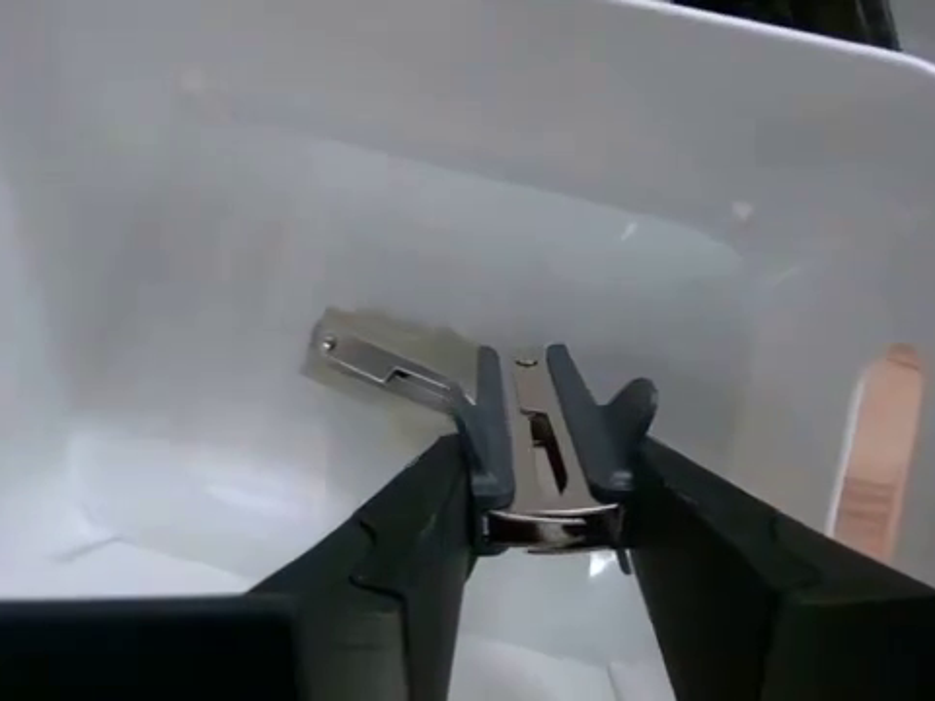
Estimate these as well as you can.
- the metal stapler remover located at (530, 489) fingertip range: 1.3 cm
